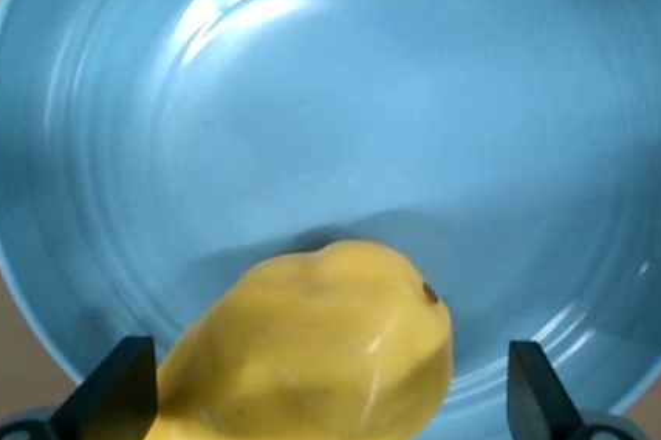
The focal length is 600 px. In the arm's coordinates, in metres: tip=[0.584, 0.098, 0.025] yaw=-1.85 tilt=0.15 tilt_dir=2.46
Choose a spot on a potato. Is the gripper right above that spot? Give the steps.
Potato: at (304, 369)
Where the gripper would land: (337, 353)
Gap right in the image: about -0.003 m
Gap up in the image: about 0.016 m (measured parallel to the ground, though from here the point appears below the landing spot)
Image right, in the arm's axes = (cos(yaw), sin(yaw)) = (cos(-1.85), sin(-1.85)) = (-0.276, -0.961)
Image up, in the arm's axes = (-sin(yaw), cos(yaw)) = (0.961, -0.276)
Move = gap right * image right + gap up * image up = -0.003 * (-0.276, -0.961) + 0.016 * (0.961, -0.276) = (0.016, -0.002) m
New position = tip + move = (0.584, 0.098) + (0.016, -0.002) = (0.600, 0.096) m
Length of the move = sqrt(0.016^2 + (-0.002)^2) = 0.016 m
Lined up (within 0.02 m)? 0.016 < 0.02, so yes
